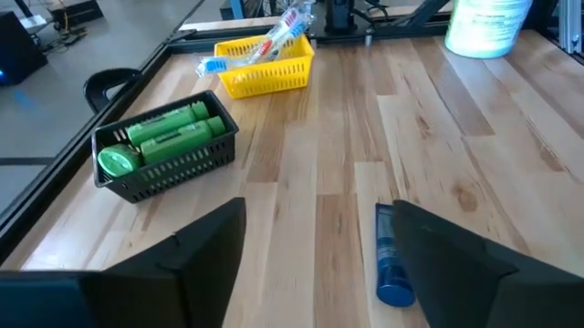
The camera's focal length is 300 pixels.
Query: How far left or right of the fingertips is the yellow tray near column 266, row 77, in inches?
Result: 2.1in left.
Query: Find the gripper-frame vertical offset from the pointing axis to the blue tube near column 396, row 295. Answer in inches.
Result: 4.4in down.
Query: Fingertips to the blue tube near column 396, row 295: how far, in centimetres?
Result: Around 15.3cm.
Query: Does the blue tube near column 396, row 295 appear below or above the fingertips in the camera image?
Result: Below.
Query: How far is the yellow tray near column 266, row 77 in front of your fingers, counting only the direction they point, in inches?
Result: Around 14.8in.
